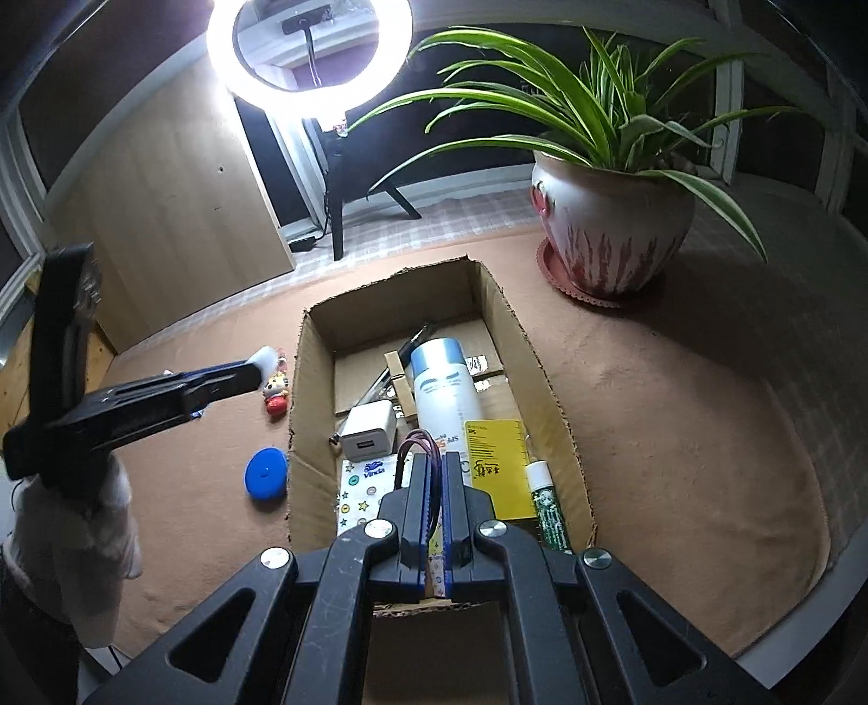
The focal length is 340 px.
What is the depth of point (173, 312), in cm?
49.7
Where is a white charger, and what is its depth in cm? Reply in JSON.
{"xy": [369, 429], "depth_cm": 22.1}
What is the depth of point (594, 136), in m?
0.188
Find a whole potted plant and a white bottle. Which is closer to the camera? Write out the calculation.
Whole potted plant: at (613, 189), depth ~ 19.5 cm
White bottle: at (447, 400), depth ~ 23.8 cm
Compare the depths: 19.5 < 23.8
Closer to the camera: whole potted plant
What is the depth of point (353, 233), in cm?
51.1
